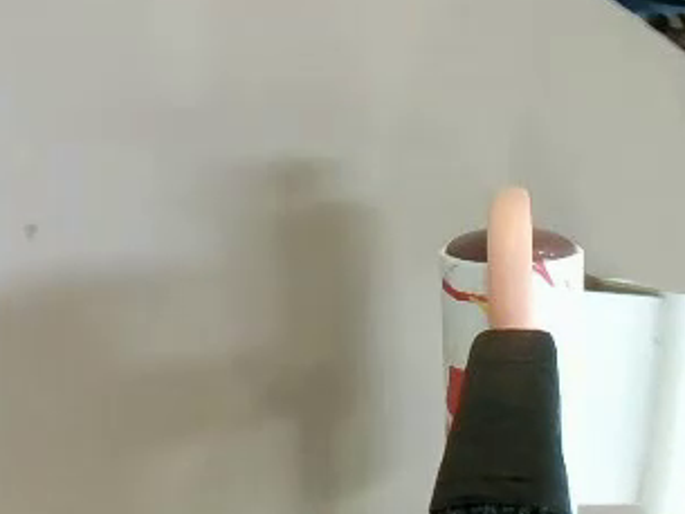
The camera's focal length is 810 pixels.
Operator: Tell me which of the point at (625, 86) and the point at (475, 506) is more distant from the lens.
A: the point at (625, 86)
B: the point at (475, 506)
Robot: A
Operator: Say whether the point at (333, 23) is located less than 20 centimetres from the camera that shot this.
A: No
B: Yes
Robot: A
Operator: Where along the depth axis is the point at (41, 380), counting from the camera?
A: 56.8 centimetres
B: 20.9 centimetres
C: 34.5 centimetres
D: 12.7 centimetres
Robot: B
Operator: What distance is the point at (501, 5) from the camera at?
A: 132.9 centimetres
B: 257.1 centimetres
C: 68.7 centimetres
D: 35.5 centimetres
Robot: D
